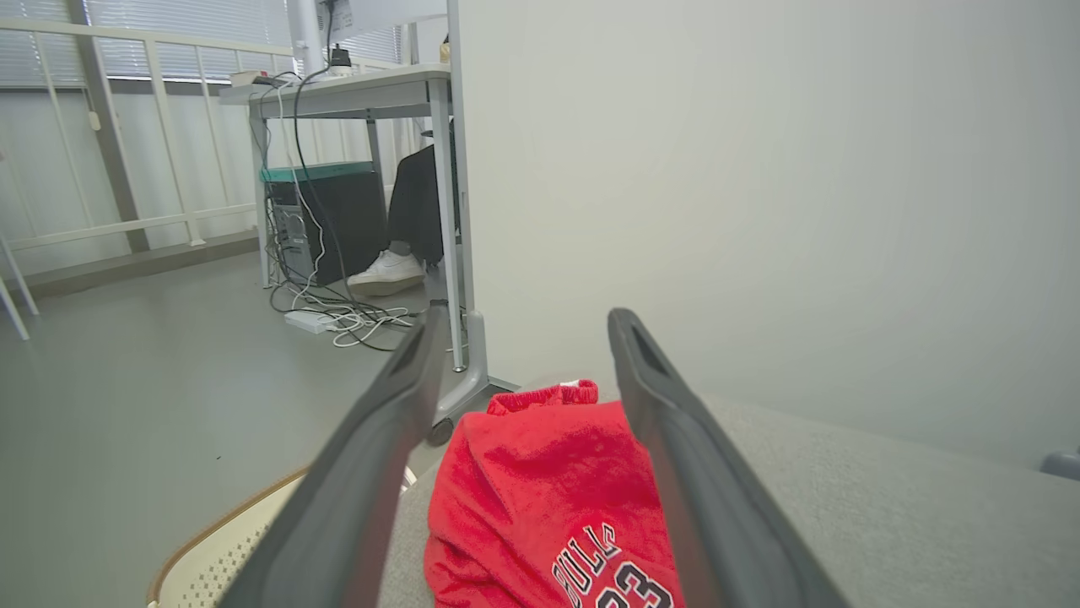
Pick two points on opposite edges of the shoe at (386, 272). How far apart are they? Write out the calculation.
Physical size ≈ 26.6 cm
Opposite edges: (349, 288), (416, 260)
Size in the image = √((416 − 349)² + (288 − 260)²) = 73 px
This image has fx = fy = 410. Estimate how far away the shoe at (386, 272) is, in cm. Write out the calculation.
Depth = focal length × physical size / size in the image = 410 × 26.6 / 73 = 149.4 cm
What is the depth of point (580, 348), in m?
0.834
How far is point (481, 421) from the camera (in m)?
0.288
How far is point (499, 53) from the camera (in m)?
0.724
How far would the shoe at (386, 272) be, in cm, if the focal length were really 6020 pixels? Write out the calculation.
Depth = focal length × physical size / size in the image = 6020 × 26.6 / 73 = 2193.6 cm
